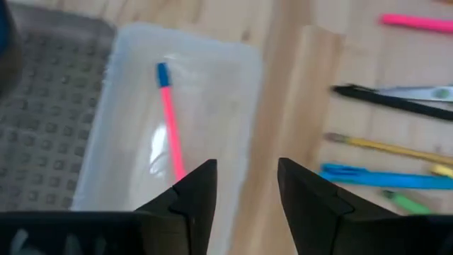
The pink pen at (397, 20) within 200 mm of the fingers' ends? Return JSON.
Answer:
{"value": false}
